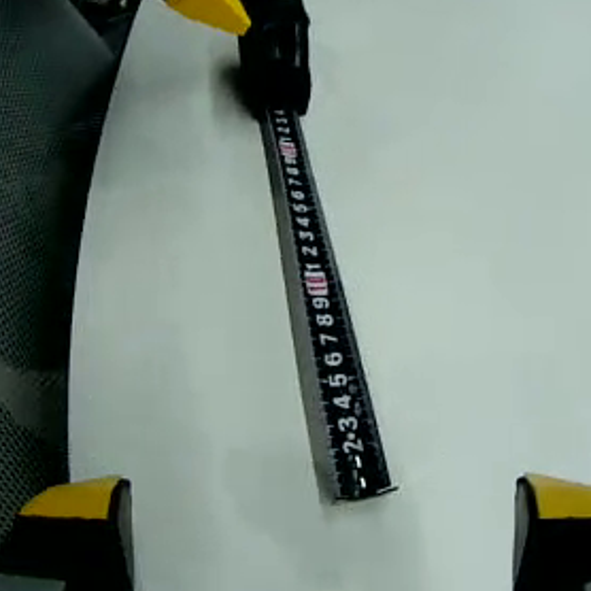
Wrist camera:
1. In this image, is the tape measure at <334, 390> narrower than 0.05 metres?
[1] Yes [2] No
1
